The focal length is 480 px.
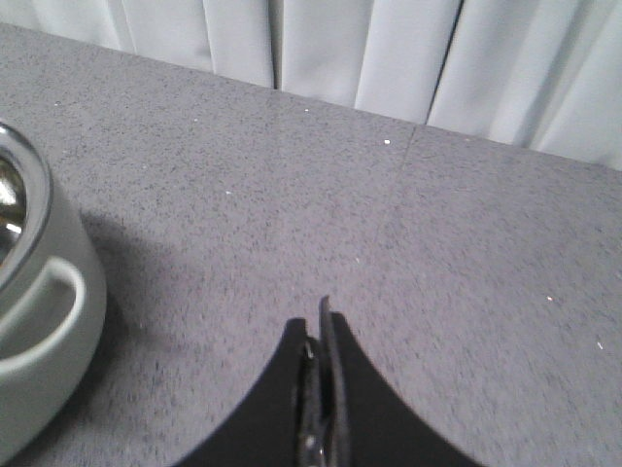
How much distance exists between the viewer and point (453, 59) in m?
0.52

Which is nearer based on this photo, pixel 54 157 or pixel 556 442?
pixel 556 442

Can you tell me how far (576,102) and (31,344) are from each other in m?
0.53

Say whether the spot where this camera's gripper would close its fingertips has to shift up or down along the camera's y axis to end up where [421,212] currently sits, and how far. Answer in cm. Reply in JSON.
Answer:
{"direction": "up", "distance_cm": 4.2}

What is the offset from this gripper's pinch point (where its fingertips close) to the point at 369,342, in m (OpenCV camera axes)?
(0.045, 0.062, 0.258)

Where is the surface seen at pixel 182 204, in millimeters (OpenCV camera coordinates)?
(-122, -17, 467)

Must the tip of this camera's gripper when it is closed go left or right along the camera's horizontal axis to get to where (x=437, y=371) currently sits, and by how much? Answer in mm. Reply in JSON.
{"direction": "right", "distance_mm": 94}

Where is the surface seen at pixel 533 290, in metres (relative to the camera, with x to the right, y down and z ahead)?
(0.196, 0.059, 0.421)

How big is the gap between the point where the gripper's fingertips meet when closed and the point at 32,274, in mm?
194

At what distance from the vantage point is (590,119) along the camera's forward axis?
0.51m

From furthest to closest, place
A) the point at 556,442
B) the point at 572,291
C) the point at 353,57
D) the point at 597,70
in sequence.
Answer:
the point at 353,57 → the point at 597,70 → the point at 572,291 → the point at 556,442

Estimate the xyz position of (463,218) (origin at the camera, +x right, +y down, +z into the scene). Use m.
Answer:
(0.154, -0.004, 0.478)

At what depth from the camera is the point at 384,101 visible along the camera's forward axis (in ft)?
1.91

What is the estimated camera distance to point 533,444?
1.077 feet

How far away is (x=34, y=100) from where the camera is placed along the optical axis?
1.865 feet

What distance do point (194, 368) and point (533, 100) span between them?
1.447 feet

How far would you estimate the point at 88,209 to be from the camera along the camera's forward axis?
1.491 ft

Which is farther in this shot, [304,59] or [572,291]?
[304,59]

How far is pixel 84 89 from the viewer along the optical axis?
592 mm

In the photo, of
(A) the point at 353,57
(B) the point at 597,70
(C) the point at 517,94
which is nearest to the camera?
(B) the point at 597,70

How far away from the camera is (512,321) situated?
0.40m

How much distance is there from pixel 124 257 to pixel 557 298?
37.6 centimetres

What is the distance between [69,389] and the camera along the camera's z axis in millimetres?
305

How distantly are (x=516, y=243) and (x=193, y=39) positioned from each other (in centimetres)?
46.0

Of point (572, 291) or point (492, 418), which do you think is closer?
point (492, 418)

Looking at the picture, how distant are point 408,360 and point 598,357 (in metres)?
0.15

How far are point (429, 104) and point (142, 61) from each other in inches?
14.99
